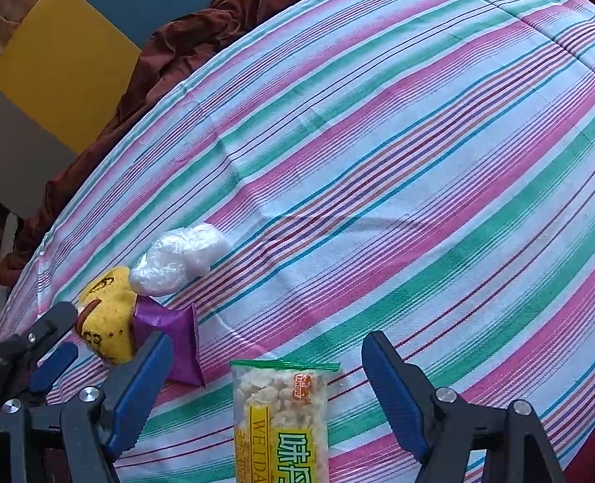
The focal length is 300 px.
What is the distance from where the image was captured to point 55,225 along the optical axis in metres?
0.343

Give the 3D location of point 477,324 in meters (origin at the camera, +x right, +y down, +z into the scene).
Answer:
(0.089, 0.039, 0.121)

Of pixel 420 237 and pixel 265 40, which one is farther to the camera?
pixel 265 40

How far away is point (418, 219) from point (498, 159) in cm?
6.8

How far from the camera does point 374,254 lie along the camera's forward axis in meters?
0.157

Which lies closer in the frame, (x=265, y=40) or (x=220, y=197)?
(x=220, y=197)

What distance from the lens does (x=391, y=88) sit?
0.623 ft

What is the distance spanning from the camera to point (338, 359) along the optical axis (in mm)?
143

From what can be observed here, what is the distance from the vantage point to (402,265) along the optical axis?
0.149m

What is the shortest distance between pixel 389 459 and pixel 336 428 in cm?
3.3

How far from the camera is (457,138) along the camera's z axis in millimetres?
159

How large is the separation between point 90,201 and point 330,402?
35.9 centimetres

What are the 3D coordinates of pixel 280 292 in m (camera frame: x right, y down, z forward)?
(-0.010, 0.030, 0.171)

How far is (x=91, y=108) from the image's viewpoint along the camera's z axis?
0.650 metres

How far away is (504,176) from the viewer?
139 millimetres

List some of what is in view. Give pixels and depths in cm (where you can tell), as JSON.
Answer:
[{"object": "clear snack bag", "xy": [279, 441]}, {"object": "tablecloth", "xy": [416, 157], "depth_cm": 16.6}]

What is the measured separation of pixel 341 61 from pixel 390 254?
0.176m

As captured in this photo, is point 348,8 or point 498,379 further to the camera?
point 348,8
